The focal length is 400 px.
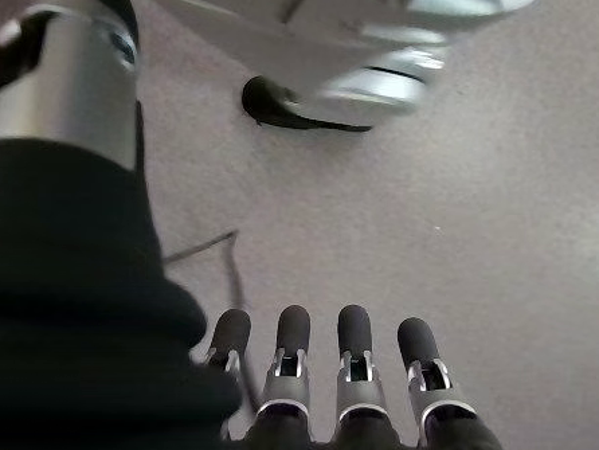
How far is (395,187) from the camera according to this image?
0.526 metres

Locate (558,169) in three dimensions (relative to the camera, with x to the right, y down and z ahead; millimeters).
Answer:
(331, -69, 516)

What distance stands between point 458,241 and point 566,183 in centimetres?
15.1

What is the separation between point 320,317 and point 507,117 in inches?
13.89

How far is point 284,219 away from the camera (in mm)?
540

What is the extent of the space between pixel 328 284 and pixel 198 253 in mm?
186

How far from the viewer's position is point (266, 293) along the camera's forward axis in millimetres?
559

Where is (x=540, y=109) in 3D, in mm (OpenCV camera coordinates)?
(297, -141, 504)

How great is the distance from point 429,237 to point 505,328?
178mm

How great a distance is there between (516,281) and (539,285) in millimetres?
33

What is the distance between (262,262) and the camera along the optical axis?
1.810 feet

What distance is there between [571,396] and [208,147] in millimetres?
636

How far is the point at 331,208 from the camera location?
535 mm

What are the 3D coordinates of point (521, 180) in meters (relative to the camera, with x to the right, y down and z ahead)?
(0.286, -0.056, 0.519)

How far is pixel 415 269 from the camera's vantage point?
1.784 feet

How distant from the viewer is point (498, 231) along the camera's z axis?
531 millimetres

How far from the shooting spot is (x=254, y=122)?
1.715ft

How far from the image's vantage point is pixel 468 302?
1.801 ft
